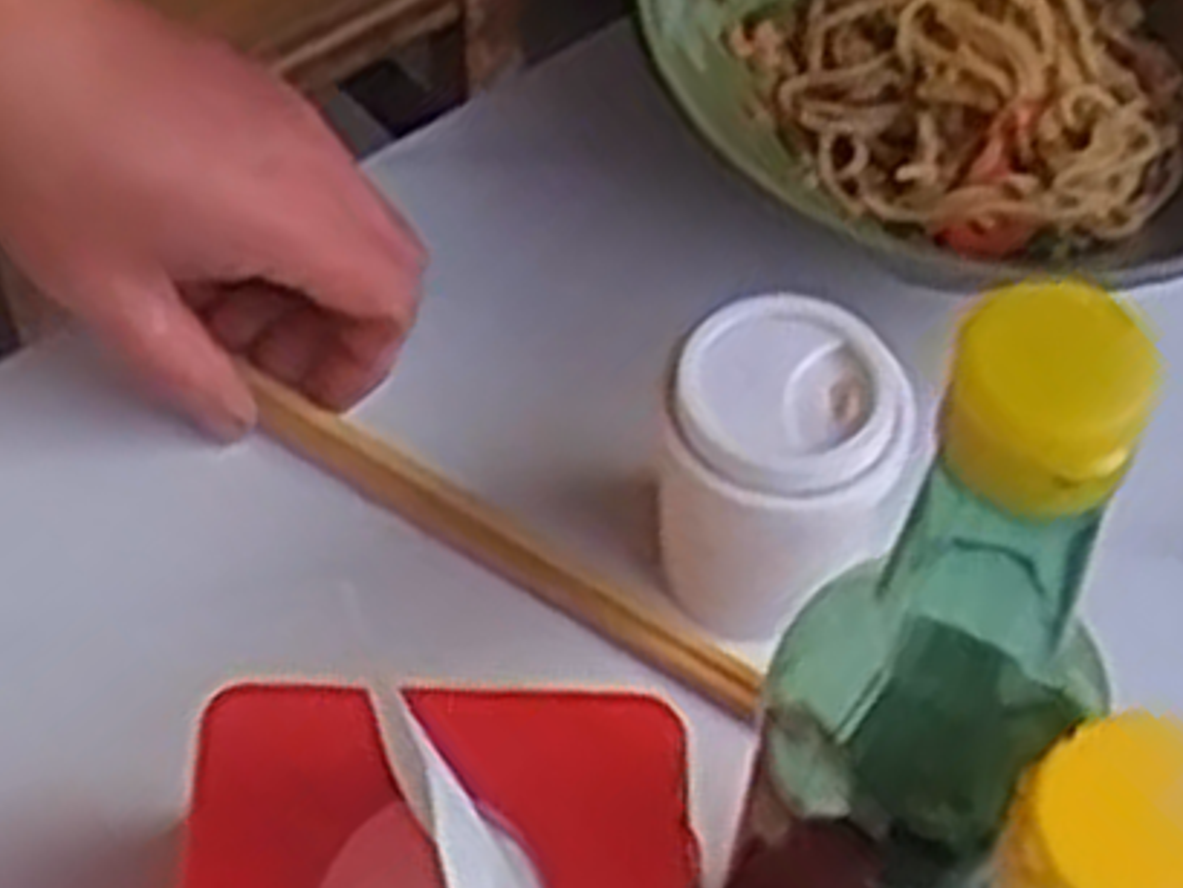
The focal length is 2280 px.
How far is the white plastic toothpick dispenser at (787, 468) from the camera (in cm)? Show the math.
Endpoints: (767, 293), (767, 643)
True size ≈ 8.4 cm
Apparent size = 643 - 293 = 350 px
Distance = focal length × true size / apparent size = 2280 × 8.4 / 350 = 54.7 cm
